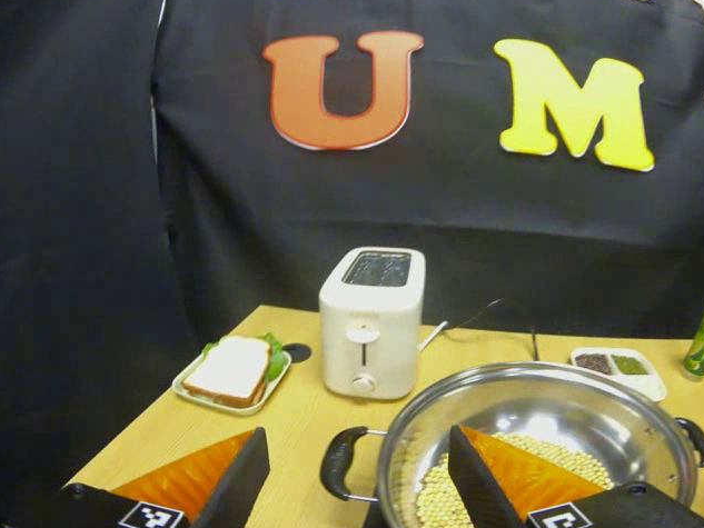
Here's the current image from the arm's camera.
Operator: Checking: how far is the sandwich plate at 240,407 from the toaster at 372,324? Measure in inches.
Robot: 7.6 inches.
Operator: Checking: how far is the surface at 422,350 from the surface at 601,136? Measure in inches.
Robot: 23.2 inches.
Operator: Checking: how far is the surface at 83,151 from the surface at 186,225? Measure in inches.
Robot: 11.6 inches.
